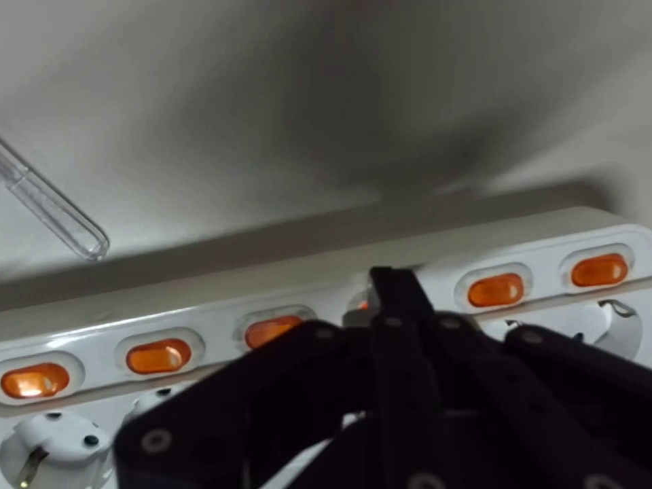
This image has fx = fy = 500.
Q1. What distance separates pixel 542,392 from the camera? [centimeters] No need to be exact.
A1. 9 cm

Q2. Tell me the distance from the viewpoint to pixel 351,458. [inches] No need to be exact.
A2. 3 in

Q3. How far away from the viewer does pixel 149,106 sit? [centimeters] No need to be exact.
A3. 18 cm

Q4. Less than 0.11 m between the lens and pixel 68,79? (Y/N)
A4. N

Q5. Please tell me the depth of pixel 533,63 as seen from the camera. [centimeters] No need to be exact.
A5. 20 cm

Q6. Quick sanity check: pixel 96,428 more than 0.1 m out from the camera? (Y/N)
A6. Y

